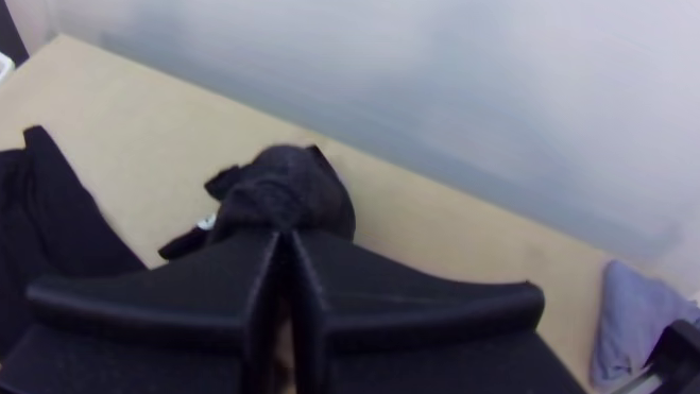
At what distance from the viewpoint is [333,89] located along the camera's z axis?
0.540m

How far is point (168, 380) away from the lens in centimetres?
3.4

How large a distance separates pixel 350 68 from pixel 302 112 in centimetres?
14.2

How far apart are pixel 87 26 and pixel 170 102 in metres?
0.558

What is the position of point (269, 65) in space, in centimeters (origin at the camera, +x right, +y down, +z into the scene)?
(-12.8, -21.1, 55.0)

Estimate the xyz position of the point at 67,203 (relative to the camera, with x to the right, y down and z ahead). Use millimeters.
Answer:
(-319, 21, 328)

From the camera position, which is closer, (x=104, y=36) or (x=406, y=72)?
(x=406, y=72)

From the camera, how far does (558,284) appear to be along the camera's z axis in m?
0.370

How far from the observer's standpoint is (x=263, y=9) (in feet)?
1.532

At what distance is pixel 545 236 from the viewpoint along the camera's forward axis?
1.322 feet

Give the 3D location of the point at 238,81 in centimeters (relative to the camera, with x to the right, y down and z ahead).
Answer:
(-19.8, -20.5, 60.6)

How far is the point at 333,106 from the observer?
0.567 meters

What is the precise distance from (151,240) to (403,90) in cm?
37.4

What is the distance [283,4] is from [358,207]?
0.980 ft

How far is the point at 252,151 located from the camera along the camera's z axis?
420mm

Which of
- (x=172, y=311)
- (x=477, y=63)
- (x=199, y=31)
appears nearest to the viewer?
(x=172, y=311)

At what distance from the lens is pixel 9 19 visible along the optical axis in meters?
0.890

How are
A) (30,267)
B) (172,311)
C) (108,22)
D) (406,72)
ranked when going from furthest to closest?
(108,22), (406,72), (30,267), (172,311)

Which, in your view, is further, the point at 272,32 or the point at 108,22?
the point at 108,22

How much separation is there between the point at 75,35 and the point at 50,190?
2.359ft

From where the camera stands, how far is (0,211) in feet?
0.911

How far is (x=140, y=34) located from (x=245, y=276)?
30.46 inches

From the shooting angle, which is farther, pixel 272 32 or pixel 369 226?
pixel 272 32
